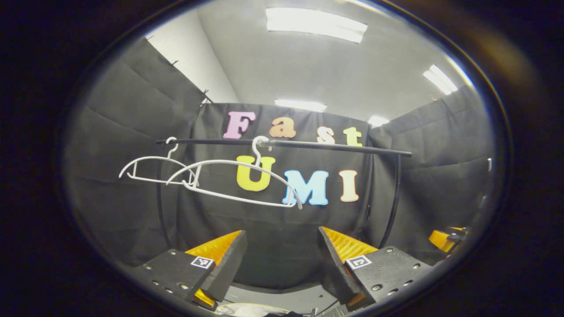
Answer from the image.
The distance from the camera to pixel x=327, y=60 is 146 centimetres.
Seen from the camera, pixel x=190, y=95 lies at a depth of 106 centimetres.
In this image, the depth of pixel x=309, y=214 is roughly 97 centimetres.
Along the camera's viewing axis, pixel x=319, y=95 is 234 centimetres out.
